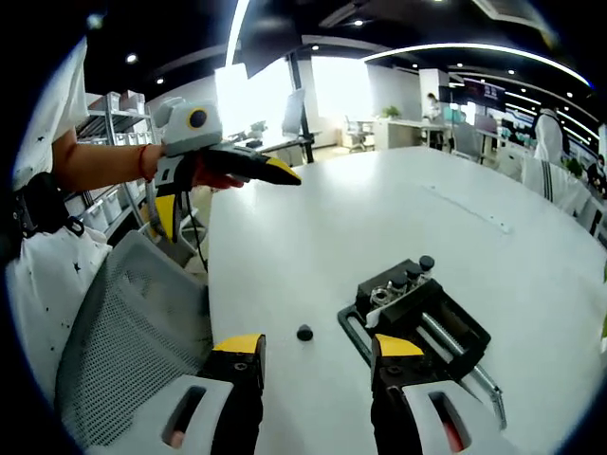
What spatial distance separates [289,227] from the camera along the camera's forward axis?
40.6 cm

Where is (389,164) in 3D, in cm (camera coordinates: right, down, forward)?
(29.5, -29.5, 69.8)

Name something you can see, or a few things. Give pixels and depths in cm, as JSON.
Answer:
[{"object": "vise", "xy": [417, 318], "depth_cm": 17.4}, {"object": "stopper", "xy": [303, 332], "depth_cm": 20.4}]

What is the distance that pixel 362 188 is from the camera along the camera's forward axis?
527 millimetres

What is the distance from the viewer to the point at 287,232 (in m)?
0.392

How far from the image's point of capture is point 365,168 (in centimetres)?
67.7

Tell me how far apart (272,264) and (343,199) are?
0.256m

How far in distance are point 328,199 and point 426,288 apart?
13.86 inches

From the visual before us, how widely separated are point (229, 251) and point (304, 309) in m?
0.207

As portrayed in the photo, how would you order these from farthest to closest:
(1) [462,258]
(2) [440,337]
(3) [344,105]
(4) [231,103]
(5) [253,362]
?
(3) [344,105]
(4) [231,103]
(1) [462,258]
(2) [440,337]
(5) [253,362]

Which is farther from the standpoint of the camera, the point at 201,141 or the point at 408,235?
the point at 408,235

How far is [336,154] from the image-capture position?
3842 millimetres

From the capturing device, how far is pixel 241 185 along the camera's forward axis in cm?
28.1

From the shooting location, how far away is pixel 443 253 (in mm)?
282

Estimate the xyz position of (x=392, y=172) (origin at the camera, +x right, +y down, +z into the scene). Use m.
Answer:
(0.266, -0.228, 0.612)

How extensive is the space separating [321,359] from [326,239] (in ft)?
0.703

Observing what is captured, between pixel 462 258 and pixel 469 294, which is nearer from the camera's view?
pixel 469 294

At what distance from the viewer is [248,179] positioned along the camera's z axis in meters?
0.252
